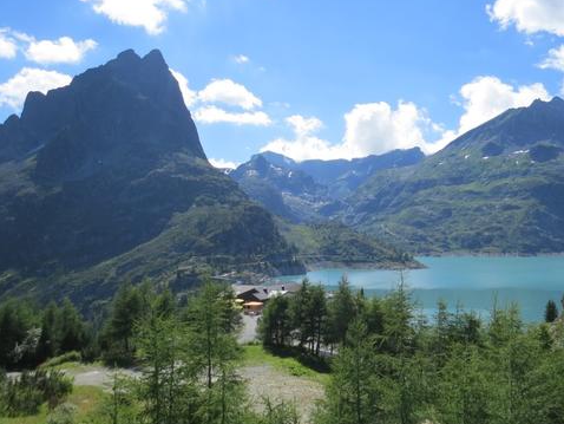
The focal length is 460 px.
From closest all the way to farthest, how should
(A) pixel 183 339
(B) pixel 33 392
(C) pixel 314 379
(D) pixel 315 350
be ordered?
(A) pixel 183 339
(B) pixel 33 392
(C) pixel 314 379
(D) pixel 315 350

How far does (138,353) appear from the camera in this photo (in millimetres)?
16431

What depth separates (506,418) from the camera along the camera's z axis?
56.9 feet

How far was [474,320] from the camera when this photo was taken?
3675 centimetres

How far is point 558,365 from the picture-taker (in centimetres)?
2395

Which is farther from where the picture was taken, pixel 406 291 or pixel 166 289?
pixel 166 289

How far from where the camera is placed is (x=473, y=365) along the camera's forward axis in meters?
20.2

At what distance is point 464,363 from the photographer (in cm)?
1987

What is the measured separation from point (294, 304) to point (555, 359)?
38.7m

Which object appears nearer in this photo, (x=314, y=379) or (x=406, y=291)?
(x=406, y=291)

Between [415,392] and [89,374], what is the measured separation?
38.0m

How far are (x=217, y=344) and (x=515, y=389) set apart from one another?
40.8 feet

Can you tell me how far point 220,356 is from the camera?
1848 cm

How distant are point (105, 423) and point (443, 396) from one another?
13044 mm

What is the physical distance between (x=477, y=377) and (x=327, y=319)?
4082 cm

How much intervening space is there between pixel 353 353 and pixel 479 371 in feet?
20.8

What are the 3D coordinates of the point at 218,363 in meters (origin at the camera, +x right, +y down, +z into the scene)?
(-2.40, 5.87, 18.30)

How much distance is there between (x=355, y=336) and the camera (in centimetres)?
2165

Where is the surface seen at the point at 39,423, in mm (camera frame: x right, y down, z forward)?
(-13740, 12066, 27911)

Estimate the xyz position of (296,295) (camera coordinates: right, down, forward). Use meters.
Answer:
(2.12, 11.29, 62.08)

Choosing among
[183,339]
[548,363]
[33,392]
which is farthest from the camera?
[33,392]

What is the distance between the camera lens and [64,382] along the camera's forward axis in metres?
36.3

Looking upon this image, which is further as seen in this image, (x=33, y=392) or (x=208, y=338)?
(x=33, y=392)
